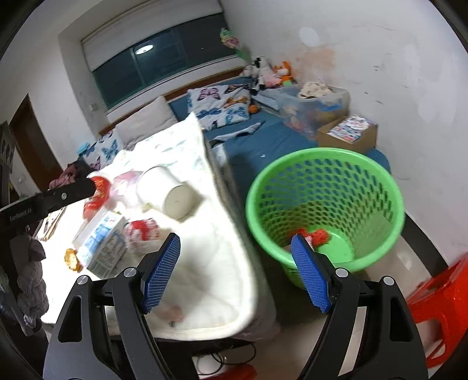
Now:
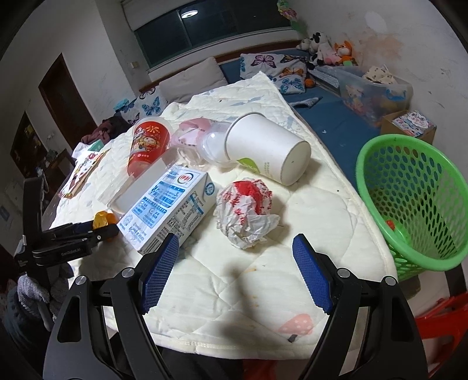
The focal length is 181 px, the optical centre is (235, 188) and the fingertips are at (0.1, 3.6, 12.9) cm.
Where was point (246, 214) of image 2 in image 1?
[136, 241]
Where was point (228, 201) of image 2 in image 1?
[127, 233]
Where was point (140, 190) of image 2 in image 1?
[89, 230]
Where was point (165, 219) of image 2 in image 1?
[99, 248]
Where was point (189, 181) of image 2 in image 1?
[113, 223]
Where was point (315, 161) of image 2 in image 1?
[200, 196]
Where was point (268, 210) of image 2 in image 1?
[156, 238]
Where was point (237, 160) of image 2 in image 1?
[146, 204]
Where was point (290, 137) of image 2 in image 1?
[172, 183]
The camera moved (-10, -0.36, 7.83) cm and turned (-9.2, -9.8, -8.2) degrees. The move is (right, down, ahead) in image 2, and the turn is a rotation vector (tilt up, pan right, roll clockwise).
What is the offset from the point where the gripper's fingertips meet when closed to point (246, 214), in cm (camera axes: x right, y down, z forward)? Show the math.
Same point in image 1: (136, 241)
Lens distortion: too large to triangulate
Depth ≈ 13.3 cm
Right of the camera = (x − centre x) × depth / focal length = (246 − 235) × 13.3 / 181 = 0.8 cm
Down from the camera = (y − centre y) × depth / focal length = (214 − 188) × 13.3 / 181 = 1.9 cm
From the fingertips = (right, down, depth) − fingertips = (0.8, 1.9, 13.3) − (0.1, 3.6, 12.9) = (0.7, -1.7, 0.4) cm
Is that point where the fingertips would close? maybe
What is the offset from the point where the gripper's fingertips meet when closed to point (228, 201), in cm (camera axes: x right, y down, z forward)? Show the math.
Same point in image 1: (127, 233)
Lens distortion: too large to triangulate
Depth ≈ 14.2 cm
Right of the camera = (x − centre x) × depth / focal length = (228 − 235) × 14.2 / 181 = -0.5 cm
Down from the camera = (y − centre y) × depth / focal length = (201 − 188) × 14.2 / 181 = 1.0 cm
From the fingertips = (right, down, depth) − fingertips = (-0.5, 1.0, 14.2) − (0.1, 3.6, 12.9) = (-0.6, -2.6, 1.3) cm
Is that point where the fingertips would close? no
